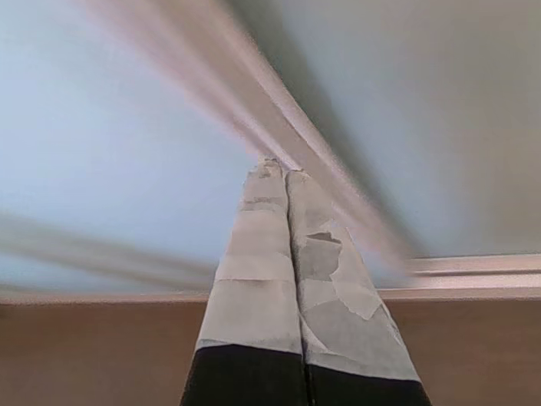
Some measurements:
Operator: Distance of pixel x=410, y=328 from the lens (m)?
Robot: 0.816 meters.
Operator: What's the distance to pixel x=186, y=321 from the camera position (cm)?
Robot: 95.2 centimeters.
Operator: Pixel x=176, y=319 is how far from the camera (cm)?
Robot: 96.0 centimeters.
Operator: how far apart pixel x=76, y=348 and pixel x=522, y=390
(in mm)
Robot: 826 millimeters.
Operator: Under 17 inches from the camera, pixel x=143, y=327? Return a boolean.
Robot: False
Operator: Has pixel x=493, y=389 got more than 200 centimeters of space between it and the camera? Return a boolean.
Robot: False
